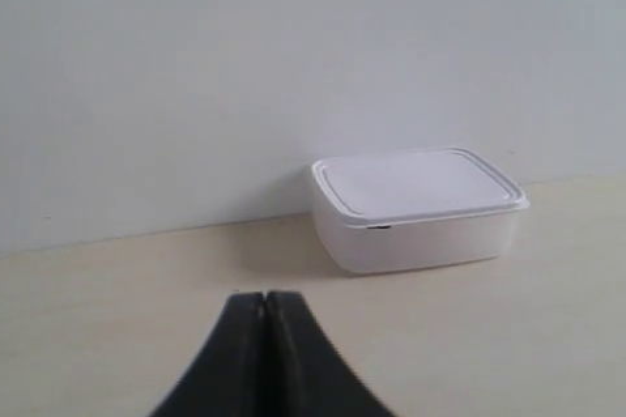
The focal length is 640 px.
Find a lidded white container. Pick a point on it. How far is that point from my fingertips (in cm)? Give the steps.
Where the fingertips would meet: pixel (266, 339), depth ≈ 12.0 cm
Lidded white container: pixel (417, 226), depth ≈ 56.8 cm
Forward = object depth - fingertip depth = 56.8 - 12.0 = 44.8 cm
Right of the fingertips ≈ 13.9 cm
Down from the fingertips ≈ 2.0 cm
Distance = √(forward² + right² + down²) = √(44.8² + 13.9² + 2.0²) = 46.9 cm
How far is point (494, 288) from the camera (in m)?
0.575
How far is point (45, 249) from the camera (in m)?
0.646
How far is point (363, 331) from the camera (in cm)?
52.6
